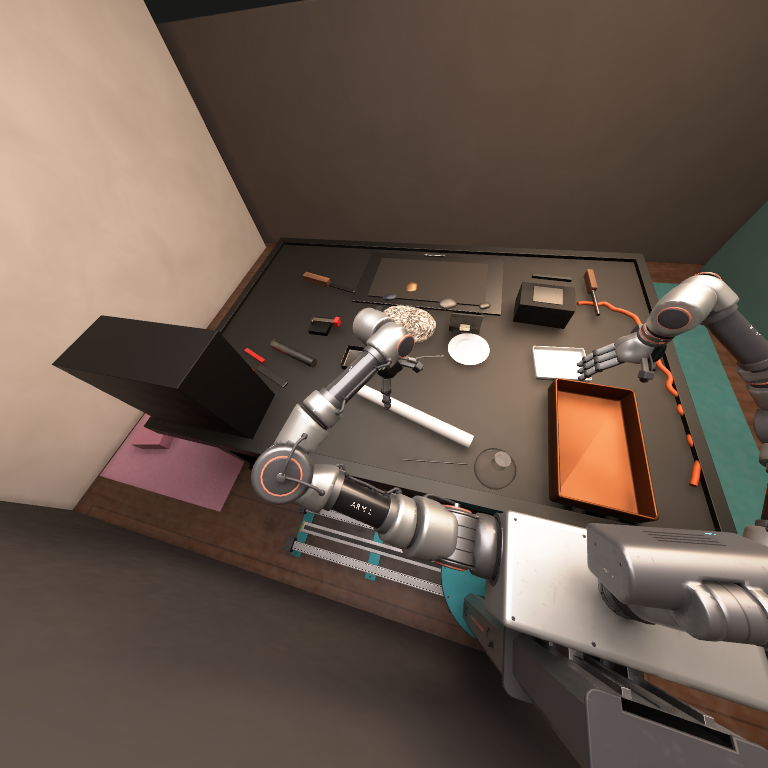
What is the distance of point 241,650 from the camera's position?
68.5 cm

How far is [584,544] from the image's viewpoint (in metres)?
0.486

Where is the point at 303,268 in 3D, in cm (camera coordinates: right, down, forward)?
(-49.3, -70.7, 171.3)

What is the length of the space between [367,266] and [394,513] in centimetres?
144.7

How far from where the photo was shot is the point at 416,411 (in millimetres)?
1076

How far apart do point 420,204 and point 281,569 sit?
2953mm

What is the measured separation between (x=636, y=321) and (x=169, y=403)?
6.198 feet

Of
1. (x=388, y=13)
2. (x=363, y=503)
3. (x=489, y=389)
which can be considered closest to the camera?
(x=363, y=503)

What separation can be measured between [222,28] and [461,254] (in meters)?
2.261

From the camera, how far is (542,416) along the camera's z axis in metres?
1.064

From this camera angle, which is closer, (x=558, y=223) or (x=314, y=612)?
(x=314, y=612)

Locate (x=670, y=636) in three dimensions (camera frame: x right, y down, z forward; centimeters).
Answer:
(42.7, 37.6, 41.7)

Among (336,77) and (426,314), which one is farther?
(336,77)

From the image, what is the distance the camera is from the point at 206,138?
2.351 meters

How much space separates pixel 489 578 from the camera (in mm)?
532

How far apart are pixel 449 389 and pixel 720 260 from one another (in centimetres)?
272.0

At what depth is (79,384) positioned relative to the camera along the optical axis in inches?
70.31

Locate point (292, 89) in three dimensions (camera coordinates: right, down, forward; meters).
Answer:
(-0.674, -2.168, 2.060)

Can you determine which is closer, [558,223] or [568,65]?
[568,65]

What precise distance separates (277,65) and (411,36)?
960mm

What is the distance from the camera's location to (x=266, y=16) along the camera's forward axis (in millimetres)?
1787

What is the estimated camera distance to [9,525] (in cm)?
114.3

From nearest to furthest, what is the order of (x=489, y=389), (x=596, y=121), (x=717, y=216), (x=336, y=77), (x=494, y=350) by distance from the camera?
(x=489, y=389)
(x=494, y=350)
(x=596, y=121)
(x=336, y=77)
(x=717, y=216)
